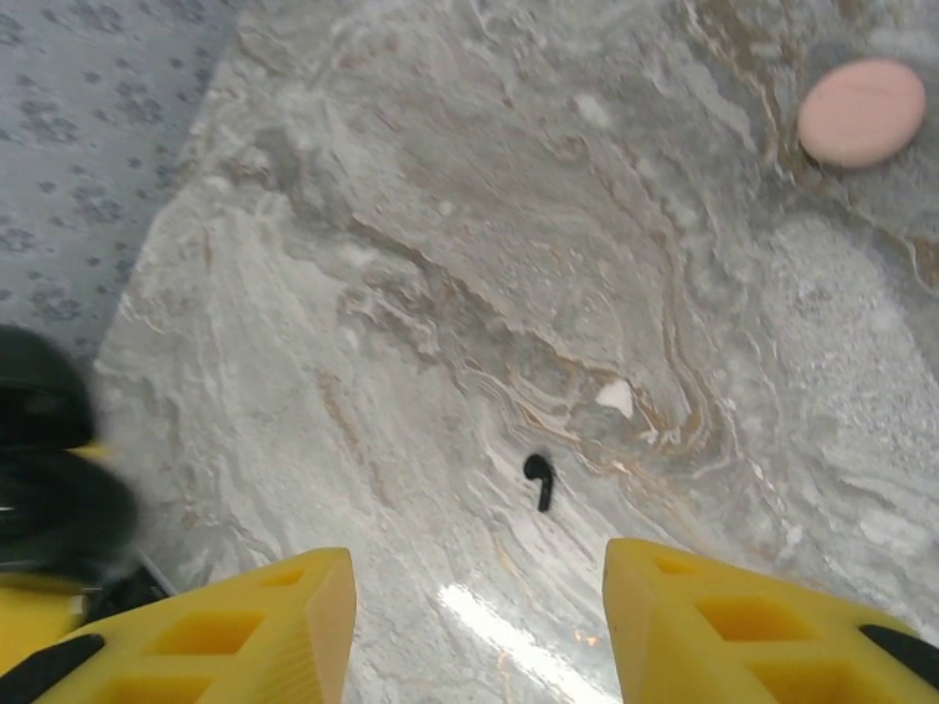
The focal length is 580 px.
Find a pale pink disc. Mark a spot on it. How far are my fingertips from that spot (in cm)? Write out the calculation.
Where the fingertips would meet: at (477, 569), depth ≈ 9.3 cm
Pale pink disc: at (861, 113), depth ≈ 25.9 cm
Ahead = object depth − fingertip depth = 25.9 − 9.3 = 16.6 cm
Right of the fingertips ≈ 17.8 cm
Down from the fingertips ≈ -14.5 cm
Straight-line distance = √(ahead² + right² + down²) = √(16.6² + 17.8² + (-14.5)²) = 28.3 cm
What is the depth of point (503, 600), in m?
0.324
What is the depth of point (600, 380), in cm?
32.0
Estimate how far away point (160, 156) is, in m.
0.632
